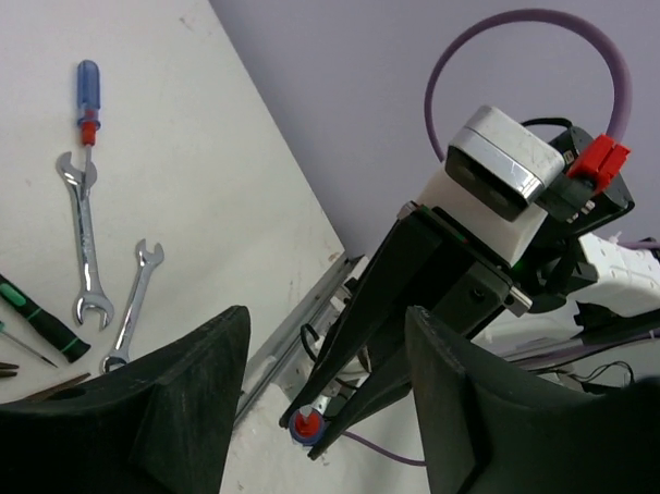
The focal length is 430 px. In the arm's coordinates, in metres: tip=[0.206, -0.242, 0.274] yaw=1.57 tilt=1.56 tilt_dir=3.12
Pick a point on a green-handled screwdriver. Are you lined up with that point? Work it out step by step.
Green-handled screwdriver: at (35, 316)
Going straight down, the gripper lands: left of the image
Error right in the image ≈ -0.011 m, after correcting for the viewing angle (in raw pixels, the point is right of the landing spot)
Error up in the image ≈ 0.089 m
Image right, in the arm's axes = (cos(yaw), sin(yaw)) = (cos(1.57), sin(1.57)) = (0.001, 1.000)
Image up, in the arm's axes = (-sin(yaw), cos(yaw)) = (-1.000, 0.001)
Move = error right × image right + error up × image up = -0.011 × (0.001, 1.000) + 0.089 × (-1.000, 0.001) = (-0.089, -0.011) m
Goal = tip + move = (0.206, -0.242) + (-0.089, -0.011) = (0.117, -0.253) m
Distance to move = √((-0.089)² + (-0.011)²) = 0.090 m
Lined up (within 0.02 m)? 0.090 ≥ 0.02, so no
